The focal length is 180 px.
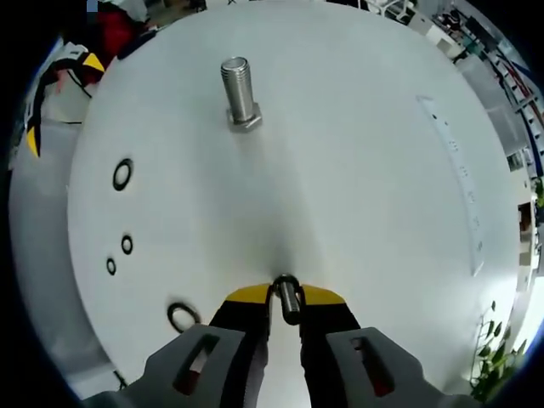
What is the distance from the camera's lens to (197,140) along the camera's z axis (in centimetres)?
14.5

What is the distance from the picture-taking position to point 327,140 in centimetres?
15.0

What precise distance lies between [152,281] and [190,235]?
62mm

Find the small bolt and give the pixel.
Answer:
(289, 299)

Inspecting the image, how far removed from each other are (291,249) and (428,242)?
0.150 m

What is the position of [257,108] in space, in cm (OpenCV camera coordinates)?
(-1.8, -8.5, 13.7)

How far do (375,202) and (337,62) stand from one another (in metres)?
0.192

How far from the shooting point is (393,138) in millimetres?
156

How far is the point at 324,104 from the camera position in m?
0.157

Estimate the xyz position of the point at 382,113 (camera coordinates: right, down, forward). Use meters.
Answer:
(0.120, -0.108, 0.161)

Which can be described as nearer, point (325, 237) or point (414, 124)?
point (325, 237)

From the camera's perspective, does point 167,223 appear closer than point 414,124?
Yes

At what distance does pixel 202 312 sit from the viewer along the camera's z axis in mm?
122

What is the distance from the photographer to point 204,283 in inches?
4.99

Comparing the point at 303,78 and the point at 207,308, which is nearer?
the point at 207,308

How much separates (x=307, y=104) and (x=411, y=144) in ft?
0.423

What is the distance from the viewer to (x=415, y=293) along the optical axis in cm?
13.1

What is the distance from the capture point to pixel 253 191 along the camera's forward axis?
140 millimetres
